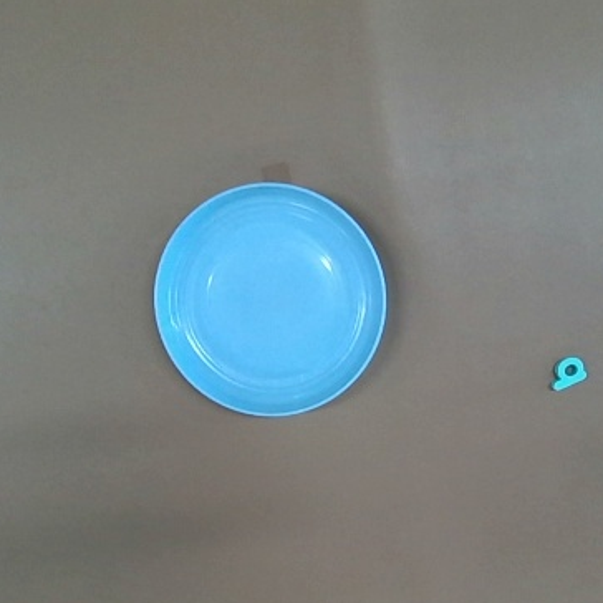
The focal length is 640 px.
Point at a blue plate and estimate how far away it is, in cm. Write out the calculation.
Pixel: (270, 300)
Edges: (187, 217), (353, 383)
Span in the image = √((353 - 187)² + (383 - 217)²) = 235 px
True span ≈ 19.9 cm
Depth = focal length · true span / span in the image = 640 · 19.9 / 235 = 54.2 cm
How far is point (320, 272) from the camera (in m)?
0.563
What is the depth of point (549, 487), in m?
0.605
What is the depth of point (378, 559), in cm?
61.6
